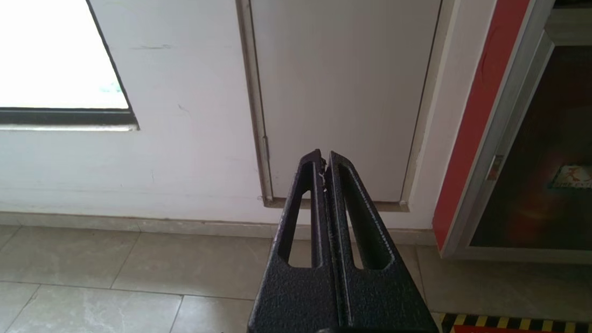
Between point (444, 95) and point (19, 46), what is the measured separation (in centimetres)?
134.3

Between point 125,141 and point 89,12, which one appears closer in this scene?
point 89,12

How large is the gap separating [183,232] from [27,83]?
2.575 ft

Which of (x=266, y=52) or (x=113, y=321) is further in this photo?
(x=113, y=321)

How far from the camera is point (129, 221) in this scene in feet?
4.968

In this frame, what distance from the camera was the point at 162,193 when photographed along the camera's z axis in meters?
1.399

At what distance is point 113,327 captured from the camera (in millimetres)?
1216

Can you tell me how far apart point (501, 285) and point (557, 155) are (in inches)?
23.16

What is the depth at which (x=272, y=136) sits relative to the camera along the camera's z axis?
1226mm

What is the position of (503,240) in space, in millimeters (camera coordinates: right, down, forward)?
(677, 241, 1141)

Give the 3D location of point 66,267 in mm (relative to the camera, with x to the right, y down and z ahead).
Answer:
(-941, 414, 1414)

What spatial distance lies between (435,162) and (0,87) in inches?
60.53

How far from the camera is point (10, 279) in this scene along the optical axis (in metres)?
1.381

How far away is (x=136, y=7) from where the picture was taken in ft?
3.139

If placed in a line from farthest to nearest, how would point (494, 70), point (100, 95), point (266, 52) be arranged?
1. point (100, 95)
2. point (266, 52)
3. point (494, 70)

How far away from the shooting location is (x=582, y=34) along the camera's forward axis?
736 mm

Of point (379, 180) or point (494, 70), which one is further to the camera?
point (379, 180)

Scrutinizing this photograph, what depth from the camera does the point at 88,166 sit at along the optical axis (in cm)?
134.4

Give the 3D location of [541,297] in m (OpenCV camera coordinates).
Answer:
(0.874, 0.465, 1.239)

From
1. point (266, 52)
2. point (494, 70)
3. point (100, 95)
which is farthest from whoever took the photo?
point (100, 95)

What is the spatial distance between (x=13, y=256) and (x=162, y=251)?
64.3 cm

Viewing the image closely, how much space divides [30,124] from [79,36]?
0.421m

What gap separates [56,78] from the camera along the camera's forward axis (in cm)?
119.6
